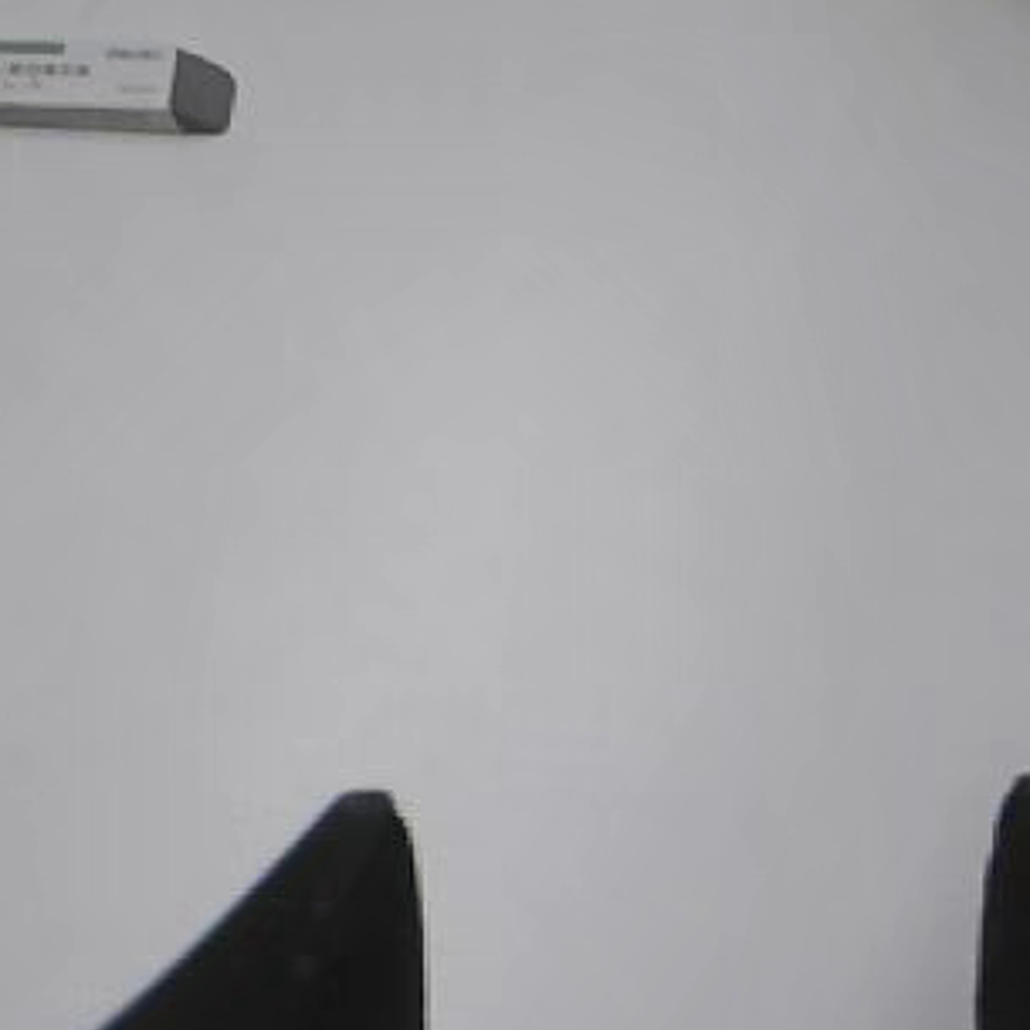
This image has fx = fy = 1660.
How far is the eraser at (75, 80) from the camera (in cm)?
35.2
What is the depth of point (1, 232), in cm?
35.0
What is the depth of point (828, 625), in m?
0.324
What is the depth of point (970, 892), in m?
0.308
